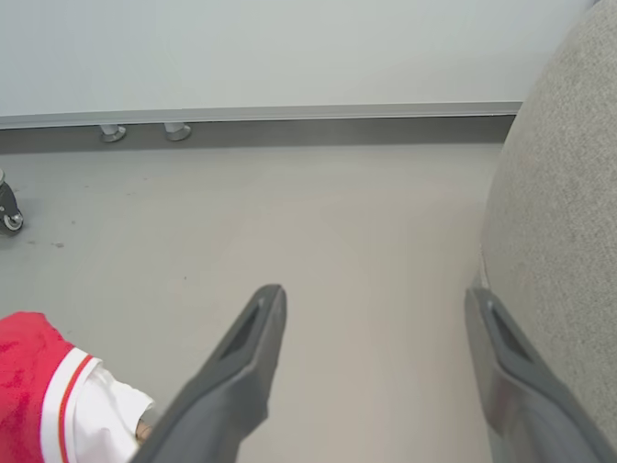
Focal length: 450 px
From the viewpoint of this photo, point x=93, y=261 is 584 mm away.
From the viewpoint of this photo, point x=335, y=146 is 675 mm away.
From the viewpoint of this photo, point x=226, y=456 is 77 mm away.
